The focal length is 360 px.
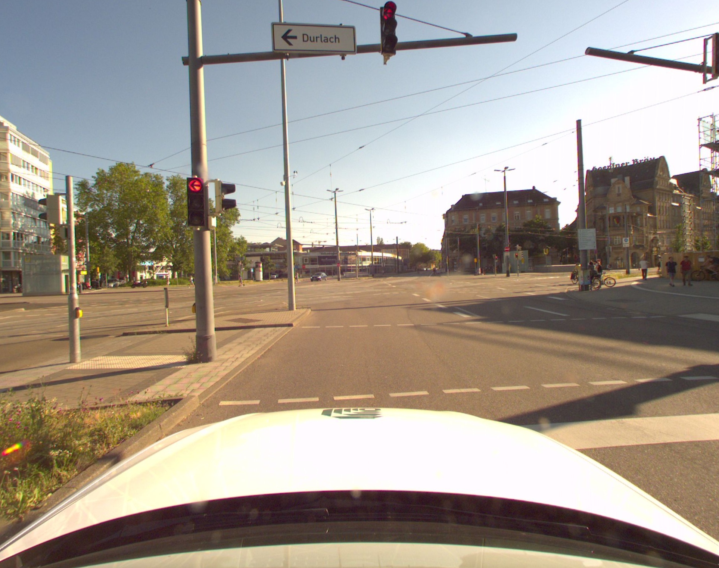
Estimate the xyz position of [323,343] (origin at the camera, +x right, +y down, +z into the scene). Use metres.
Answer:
(-0.81, 1.27, 7.94)

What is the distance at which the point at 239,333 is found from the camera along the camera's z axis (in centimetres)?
915

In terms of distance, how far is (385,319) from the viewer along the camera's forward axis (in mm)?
11921

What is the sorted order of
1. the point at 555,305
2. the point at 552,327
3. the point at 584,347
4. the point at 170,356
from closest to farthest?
the point at 170,356
the point at 584,347
the point at 552,327
the point at 555,305

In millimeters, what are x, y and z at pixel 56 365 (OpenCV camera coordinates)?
(-5656, 1490, 6597)

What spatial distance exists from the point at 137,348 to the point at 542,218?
84315 mm

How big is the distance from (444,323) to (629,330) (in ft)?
14.9

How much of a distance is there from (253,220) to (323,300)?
974 centimetres

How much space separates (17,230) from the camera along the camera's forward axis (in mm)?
49583

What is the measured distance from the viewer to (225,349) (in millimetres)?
7354

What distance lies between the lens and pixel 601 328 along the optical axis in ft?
31.9

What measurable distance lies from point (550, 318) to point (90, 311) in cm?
2051

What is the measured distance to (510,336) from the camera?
8.69 metres

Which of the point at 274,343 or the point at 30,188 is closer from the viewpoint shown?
the point at 274,343

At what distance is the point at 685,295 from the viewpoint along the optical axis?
16686mm

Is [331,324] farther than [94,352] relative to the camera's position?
Yes

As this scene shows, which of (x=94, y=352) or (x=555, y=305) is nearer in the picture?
(x=94, y=352)

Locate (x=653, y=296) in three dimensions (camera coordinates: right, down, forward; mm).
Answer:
(13423, 544, 17126)

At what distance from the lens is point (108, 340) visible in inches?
362

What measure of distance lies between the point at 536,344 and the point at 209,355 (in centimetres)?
637

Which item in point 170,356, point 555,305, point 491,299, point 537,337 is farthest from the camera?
point 491,299

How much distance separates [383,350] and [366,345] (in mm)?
501

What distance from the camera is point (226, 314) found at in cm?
1400
